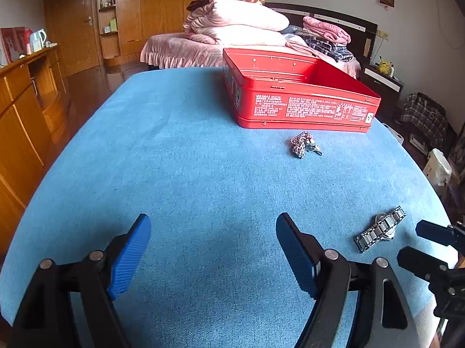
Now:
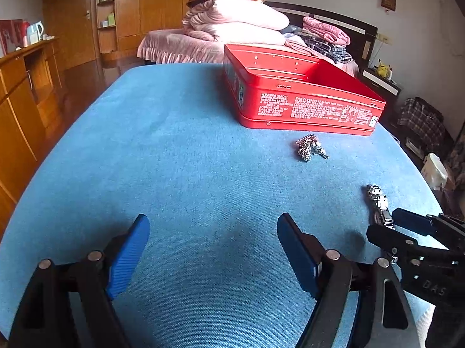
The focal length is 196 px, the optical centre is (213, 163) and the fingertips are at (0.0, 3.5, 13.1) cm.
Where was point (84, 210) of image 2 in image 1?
[91, 208]
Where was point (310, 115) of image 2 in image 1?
[305, 114]
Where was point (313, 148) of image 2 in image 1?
[307, 145]
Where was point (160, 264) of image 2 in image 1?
[160, 260]
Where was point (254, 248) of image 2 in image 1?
[247, 237]
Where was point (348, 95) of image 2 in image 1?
[343, 93]
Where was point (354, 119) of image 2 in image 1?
[349, 116]
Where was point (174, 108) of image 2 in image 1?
[175, 112]
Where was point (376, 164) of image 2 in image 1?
[372, 159]
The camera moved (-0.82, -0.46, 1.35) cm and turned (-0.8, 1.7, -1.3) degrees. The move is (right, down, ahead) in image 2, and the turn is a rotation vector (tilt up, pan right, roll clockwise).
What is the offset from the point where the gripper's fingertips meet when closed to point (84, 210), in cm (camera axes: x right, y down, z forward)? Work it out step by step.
Match in image 1: (91, 208)
Lens distortion: too large to triangulate
Depth ≈ 13.7 cm
Right of the camera ≈ -11.0 cm
Down from the camera ≈ 4.0 cm
Offset = (right, down, depth) − fingertips = (-11.0, 4.0, 13.7) − (0.0, 3.5, 13.1) = (-11.0, 0.5, 0.6) cm
Between the fingers? no
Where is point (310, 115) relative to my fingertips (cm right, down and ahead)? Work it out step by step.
Match in image 1: (305, 114)
Lens distortion: too large to triangulate
Depth ≈ 22.5 cm
Right of the camera ≈ 12.6 cm
Down from the camera ≈ -6.2 cm
Offset = (right, down, depth) − fingertips = (12.6, -6.2, 22.5) − (0.0, 3.5, 13.1) = (12.6, -9.7, 9.4) cm
Between the fingers? no
